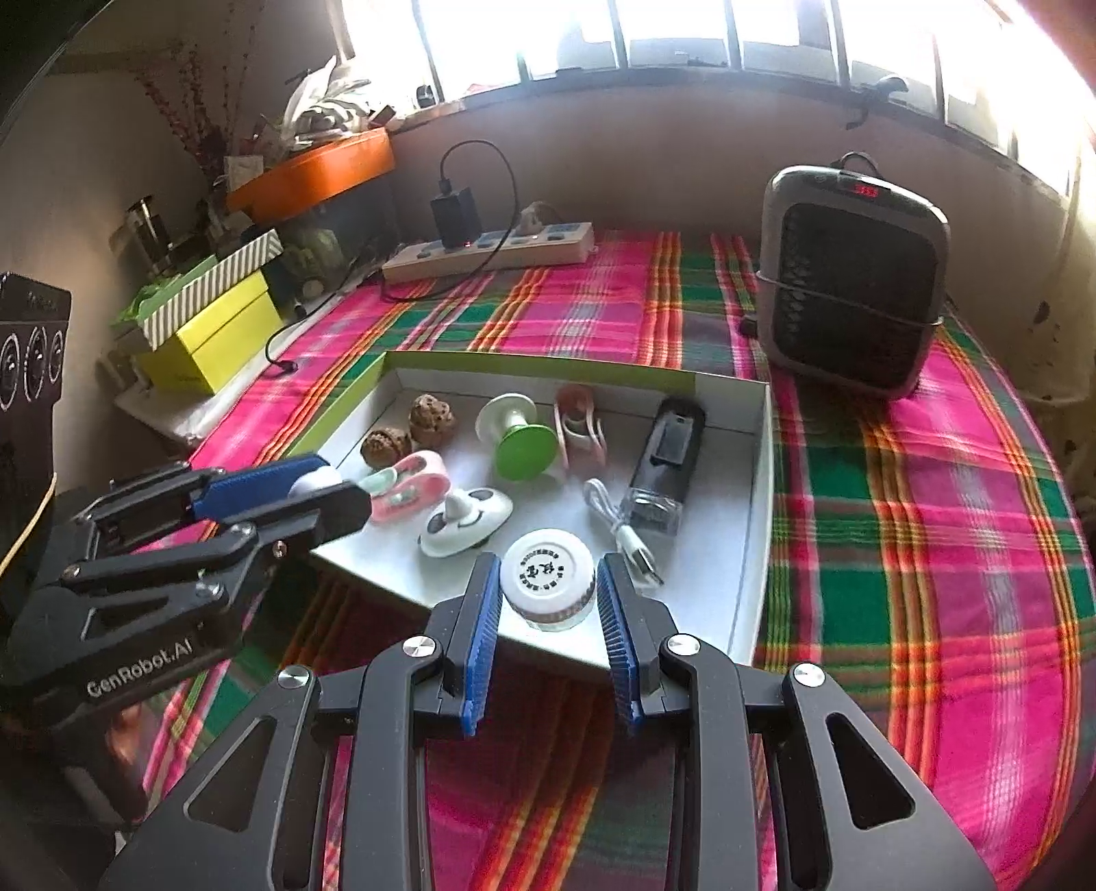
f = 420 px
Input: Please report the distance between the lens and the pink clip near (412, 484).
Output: 20.2 centimeters or so.
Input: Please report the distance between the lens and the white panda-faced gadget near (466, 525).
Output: 17.2 centimeters or so.
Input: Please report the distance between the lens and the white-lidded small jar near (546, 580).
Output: 11.2 centimeters or so.
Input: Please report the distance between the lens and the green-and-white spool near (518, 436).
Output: 19.2 centimeters or so.
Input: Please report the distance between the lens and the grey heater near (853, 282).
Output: 16.6 centimeters or so.
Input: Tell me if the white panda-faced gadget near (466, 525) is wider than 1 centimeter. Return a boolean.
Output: True
